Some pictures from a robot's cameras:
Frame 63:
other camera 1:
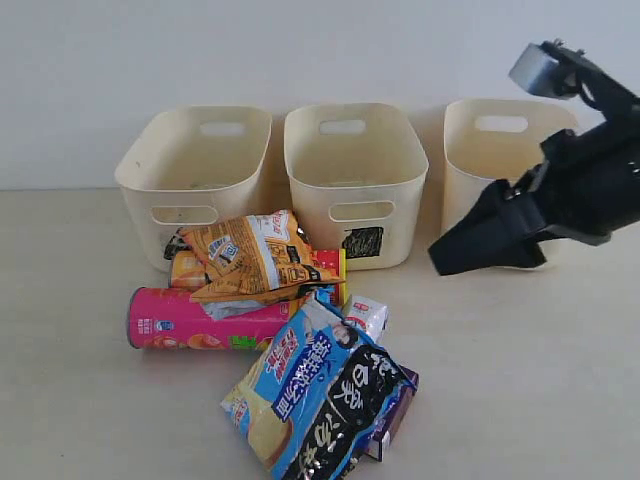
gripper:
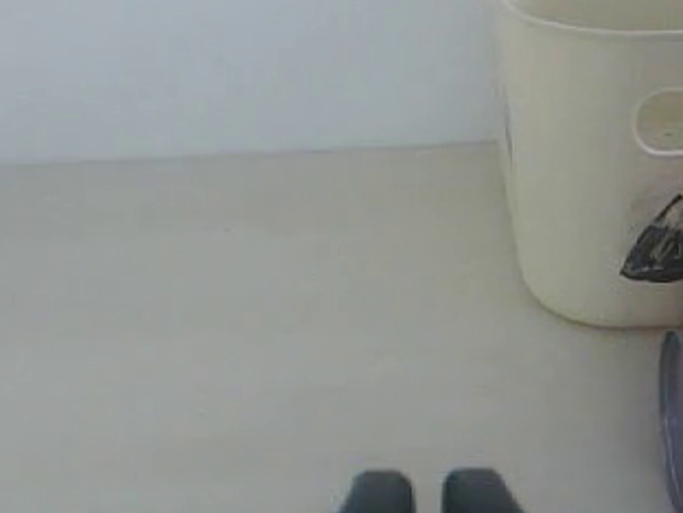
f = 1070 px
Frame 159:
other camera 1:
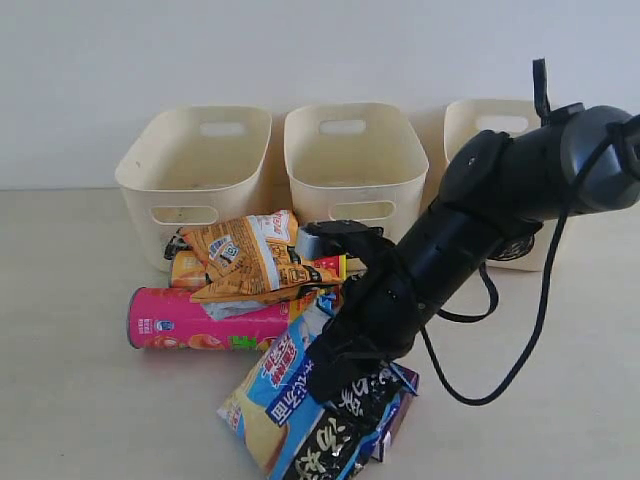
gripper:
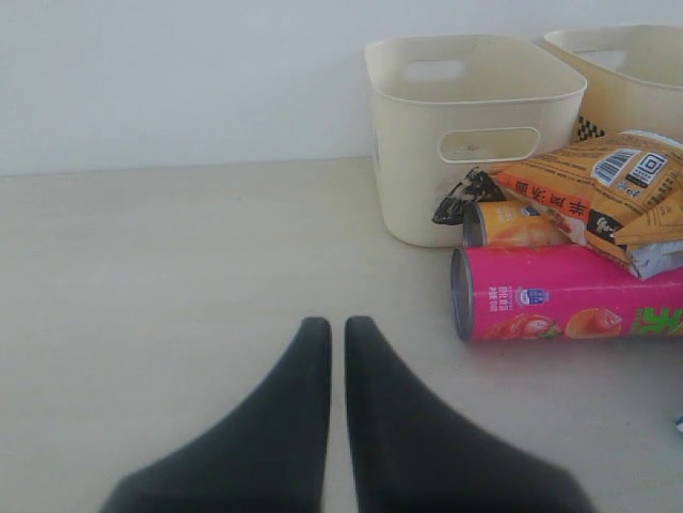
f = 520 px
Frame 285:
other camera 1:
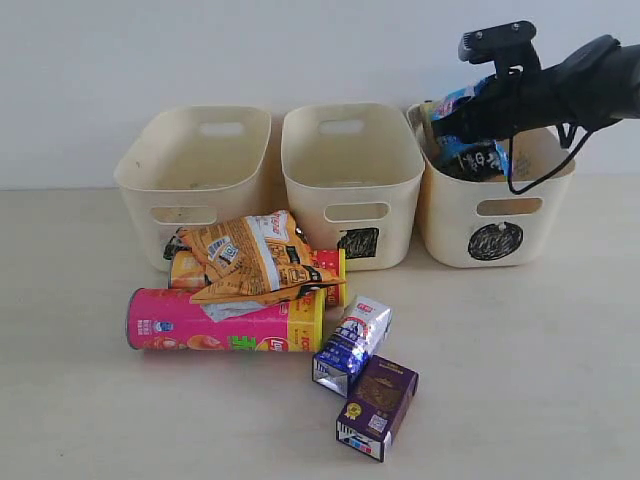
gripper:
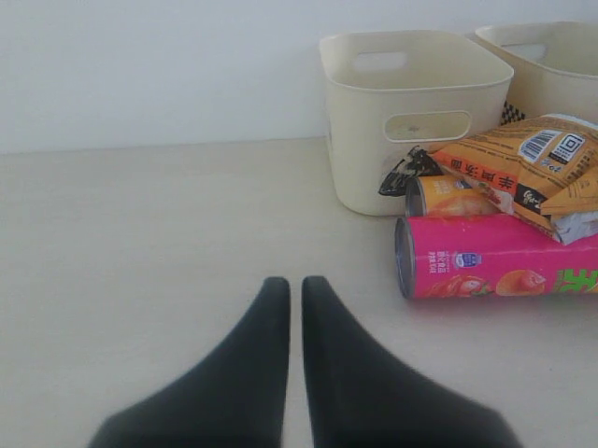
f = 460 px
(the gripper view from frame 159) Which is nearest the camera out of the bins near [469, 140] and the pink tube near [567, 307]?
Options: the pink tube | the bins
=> the pink tube
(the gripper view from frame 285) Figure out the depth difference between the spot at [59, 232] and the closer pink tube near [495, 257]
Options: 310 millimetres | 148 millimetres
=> 148 millimetres
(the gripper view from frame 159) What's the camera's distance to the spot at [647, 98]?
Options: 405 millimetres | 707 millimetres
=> 405 millimetres
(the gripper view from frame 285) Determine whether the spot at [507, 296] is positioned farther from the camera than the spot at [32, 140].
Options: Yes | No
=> No
